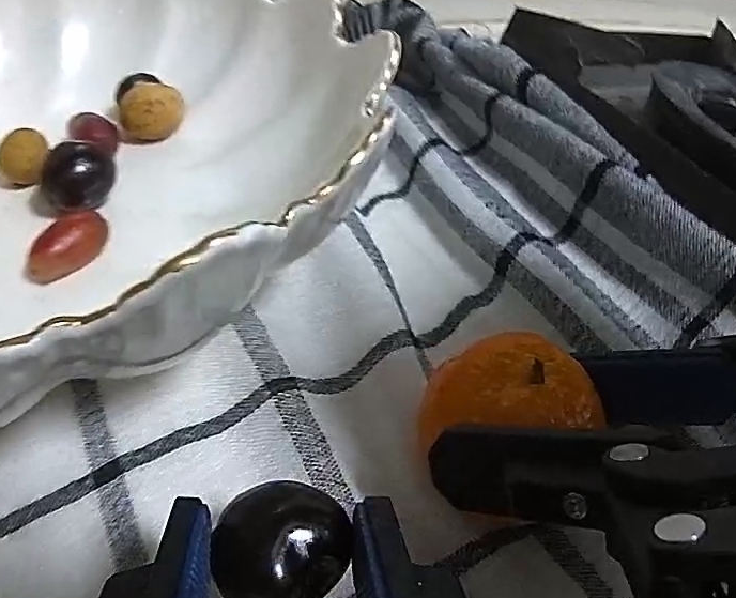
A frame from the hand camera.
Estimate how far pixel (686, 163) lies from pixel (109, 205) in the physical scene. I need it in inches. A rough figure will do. 8 in
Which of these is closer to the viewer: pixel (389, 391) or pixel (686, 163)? pixel (389, 391)
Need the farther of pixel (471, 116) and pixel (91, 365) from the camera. pixel (471, 116)
